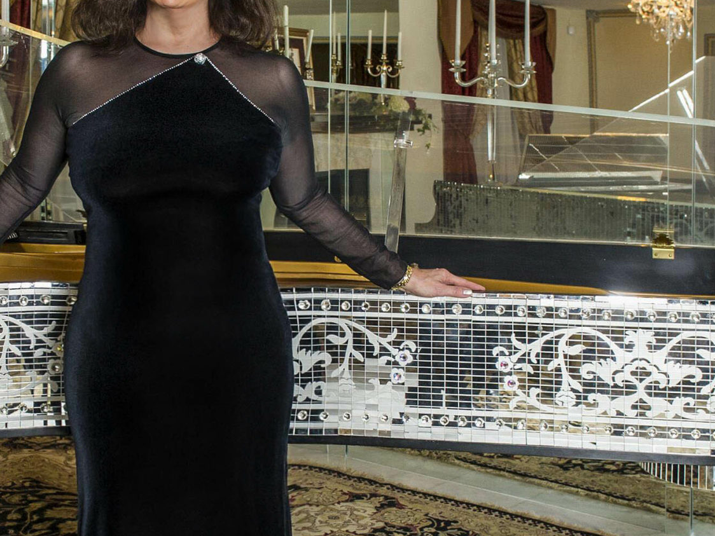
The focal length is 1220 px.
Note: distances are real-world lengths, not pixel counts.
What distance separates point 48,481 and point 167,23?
283cm

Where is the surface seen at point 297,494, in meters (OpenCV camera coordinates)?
(-0.22, 0.82, 4.36)

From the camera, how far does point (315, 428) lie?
234cm

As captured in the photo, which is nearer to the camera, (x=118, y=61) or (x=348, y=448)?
(x=118, y=61)

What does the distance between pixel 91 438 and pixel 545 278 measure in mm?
1596

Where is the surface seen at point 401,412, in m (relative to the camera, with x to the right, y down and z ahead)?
(0.08, 0.28, 2.33)

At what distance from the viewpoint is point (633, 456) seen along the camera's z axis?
231 centimetres

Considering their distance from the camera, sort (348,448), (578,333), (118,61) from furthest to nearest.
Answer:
(348,448) > (578,333) > (118,61)

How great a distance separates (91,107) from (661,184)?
2092mm

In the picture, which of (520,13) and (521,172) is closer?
(521,172)

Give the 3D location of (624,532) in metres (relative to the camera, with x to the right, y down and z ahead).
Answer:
(0.88, 0.88, 4.09)

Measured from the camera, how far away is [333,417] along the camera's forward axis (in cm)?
234

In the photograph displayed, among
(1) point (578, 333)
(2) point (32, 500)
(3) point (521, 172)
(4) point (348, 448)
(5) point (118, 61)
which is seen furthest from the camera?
(4) point (348, 448)

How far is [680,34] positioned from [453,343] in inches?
76.7

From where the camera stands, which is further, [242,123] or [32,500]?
[32,500]

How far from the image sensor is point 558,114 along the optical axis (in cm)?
294

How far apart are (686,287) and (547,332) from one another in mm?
872

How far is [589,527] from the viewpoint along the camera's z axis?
4106mm

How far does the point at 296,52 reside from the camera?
4759 millimetres

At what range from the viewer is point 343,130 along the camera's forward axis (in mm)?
3036

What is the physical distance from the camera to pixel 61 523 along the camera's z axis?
12.7ft

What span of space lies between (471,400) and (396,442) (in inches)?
6.4

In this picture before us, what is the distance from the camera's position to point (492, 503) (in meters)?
4.33
